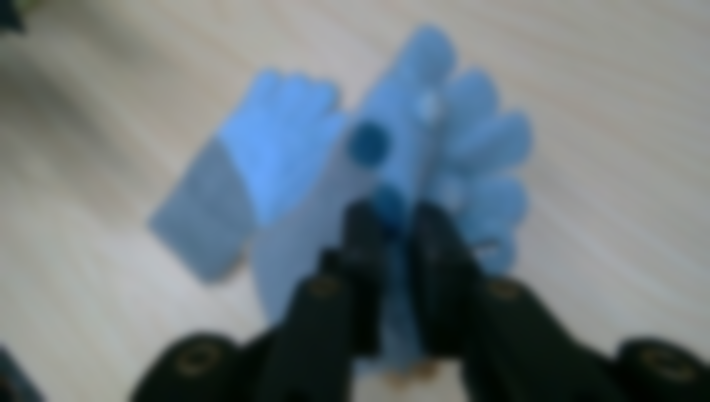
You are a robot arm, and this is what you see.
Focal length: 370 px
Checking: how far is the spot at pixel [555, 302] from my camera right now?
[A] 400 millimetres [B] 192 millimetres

B

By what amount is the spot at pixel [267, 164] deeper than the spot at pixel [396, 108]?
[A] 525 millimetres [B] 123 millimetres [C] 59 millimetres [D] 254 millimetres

B

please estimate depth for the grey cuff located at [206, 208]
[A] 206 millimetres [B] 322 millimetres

A

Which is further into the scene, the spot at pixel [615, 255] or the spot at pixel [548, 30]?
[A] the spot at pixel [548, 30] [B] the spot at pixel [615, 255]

A

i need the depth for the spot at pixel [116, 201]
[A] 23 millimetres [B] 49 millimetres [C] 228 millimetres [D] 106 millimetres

C

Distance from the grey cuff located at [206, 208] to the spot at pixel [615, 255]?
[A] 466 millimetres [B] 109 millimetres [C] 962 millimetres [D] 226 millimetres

D

